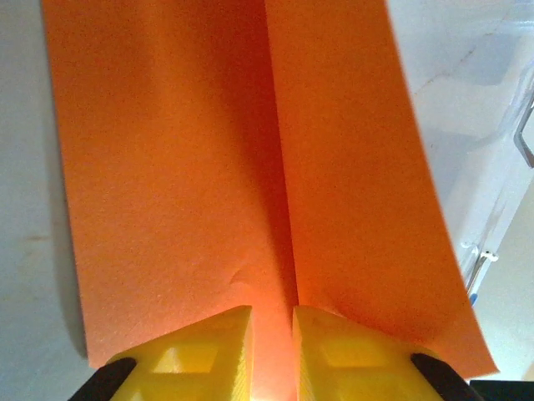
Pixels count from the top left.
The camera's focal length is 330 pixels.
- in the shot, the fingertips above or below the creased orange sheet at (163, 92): below
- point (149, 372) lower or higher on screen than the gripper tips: lower
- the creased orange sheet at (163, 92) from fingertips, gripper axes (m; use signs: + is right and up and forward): (-0.02, 0.06, 0.00)
